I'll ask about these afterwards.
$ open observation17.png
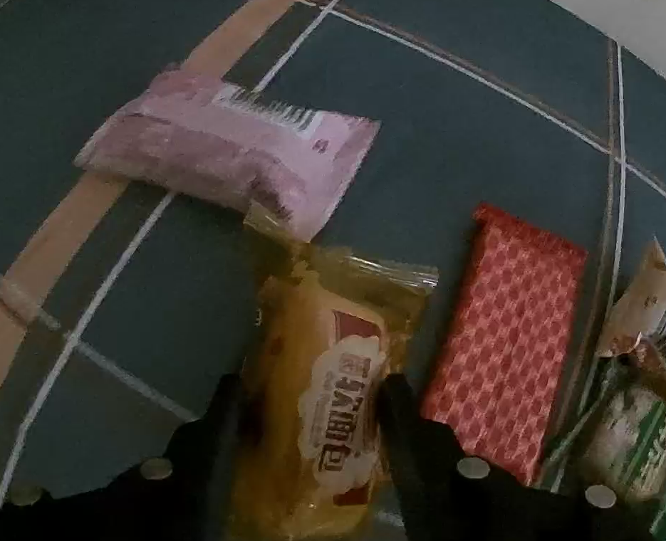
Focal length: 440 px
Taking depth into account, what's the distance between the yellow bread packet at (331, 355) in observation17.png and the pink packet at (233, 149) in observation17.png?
8.2 centimetres
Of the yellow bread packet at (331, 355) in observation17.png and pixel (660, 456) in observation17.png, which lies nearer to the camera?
the yellow bread packet at (331, 355) in observation17.png
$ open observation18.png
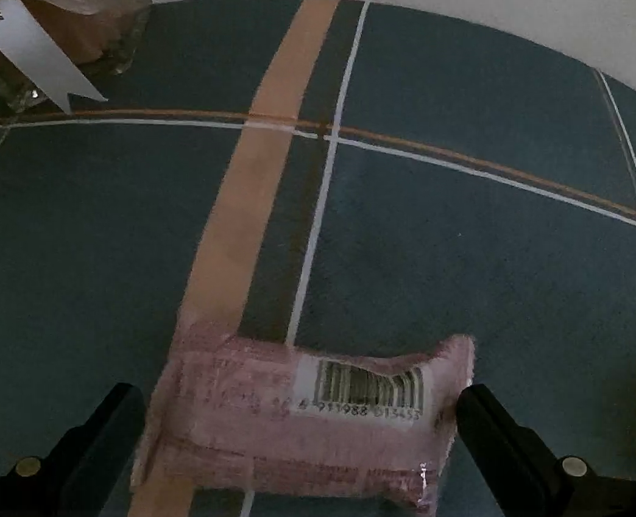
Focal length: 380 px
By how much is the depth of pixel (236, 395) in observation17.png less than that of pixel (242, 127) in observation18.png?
7.6 centimetres
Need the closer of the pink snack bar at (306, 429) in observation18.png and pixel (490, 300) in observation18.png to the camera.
the pink snack bar at (306, 429) in observation18.png
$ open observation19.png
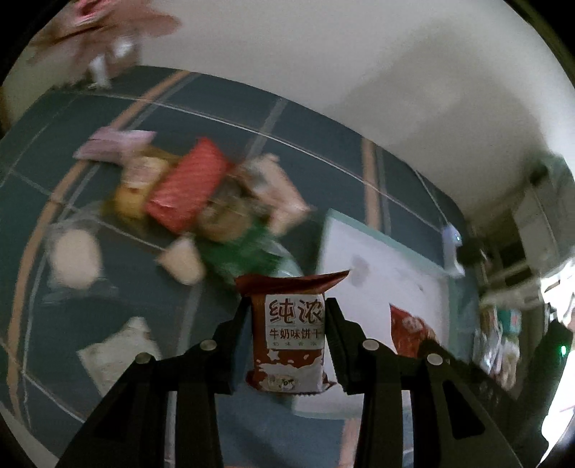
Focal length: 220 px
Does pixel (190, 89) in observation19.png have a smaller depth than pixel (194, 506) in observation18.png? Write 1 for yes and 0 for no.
0
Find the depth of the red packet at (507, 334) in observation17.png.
16.1 centimetres
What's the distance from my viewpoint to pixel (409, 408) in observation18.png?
9.4 centimetres
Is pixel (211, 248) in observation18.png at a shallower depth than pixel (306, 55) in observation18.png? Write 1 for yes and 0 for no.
1
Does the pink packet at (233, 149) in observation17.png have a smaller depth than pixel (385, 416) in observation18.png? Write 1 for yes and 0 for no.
0
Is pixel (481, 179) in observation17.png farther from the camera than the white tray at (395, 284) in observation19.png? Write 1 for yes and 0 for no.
0
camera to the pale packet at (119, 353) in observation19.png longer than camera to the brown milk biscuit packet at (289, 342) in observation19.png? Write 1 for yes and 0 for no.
1
